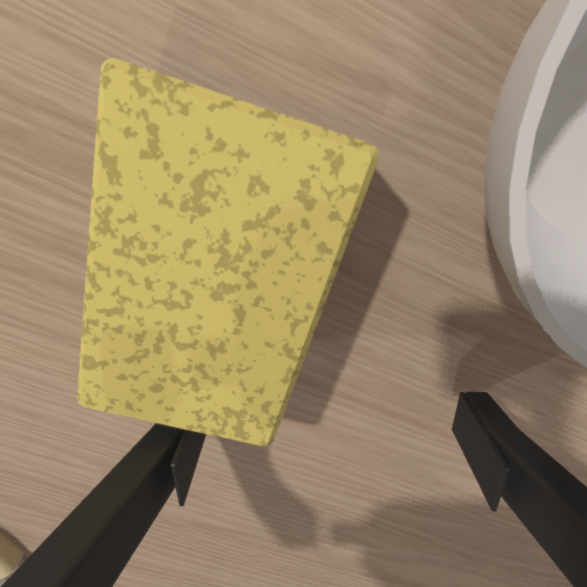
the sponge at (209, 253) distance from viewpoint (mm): 86
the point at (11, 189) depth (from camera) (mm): 112
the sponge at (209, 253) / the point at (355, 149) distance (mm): 41
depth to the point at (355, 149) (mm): 77
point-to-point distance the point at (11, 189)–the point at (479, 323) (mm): 162
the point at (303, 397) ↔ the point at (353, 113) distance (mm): 103
